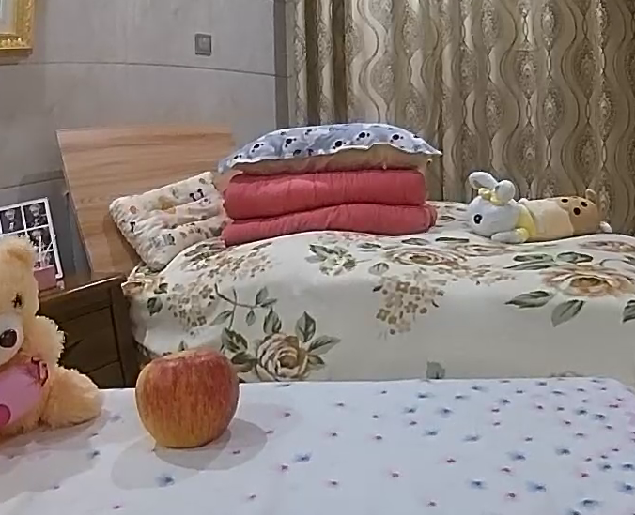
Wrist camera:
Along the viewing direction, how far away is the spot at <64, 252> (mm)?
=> I'd estimate 1653 millimeters.
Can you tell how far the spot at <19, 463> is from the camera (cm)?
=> It's roughly 46.1 centimeters from the lens.
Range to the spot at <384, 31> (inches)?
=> It's 92.3 inches away.
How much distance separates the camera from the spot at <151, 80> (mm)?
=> The camera is 2062 millimeters from the spot at <151, 80>.
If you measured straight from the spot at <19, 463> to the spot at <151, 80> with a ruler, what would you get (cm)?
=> About 184.9 centimeters, straight-line.
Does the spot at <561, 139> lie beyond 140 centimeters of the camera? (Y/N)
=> Y
